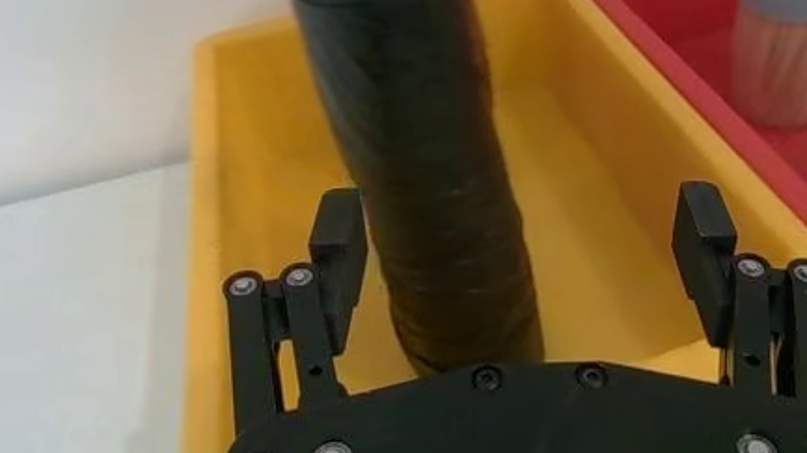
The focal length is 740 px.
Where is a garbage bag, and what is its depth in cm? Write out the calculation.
Position in the image: (410, 157)
Opposite edges: (346, 159), (492, 128)
Span in the image = sqrt((492 - 346)**2 + (159 - 128)**2) = 149 px
Real span ~ 3.8 cm
Distance = focal length * real span / span in the image = 740 * 3.8 / 149 = 18.9 cm
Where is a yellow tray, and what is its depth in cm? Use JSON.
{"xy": [243, 250], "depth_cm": 27.2}
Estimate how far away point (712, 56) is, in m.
0.41
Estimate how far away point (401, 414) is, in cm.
11.1
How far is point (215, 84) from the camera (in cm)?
32.2
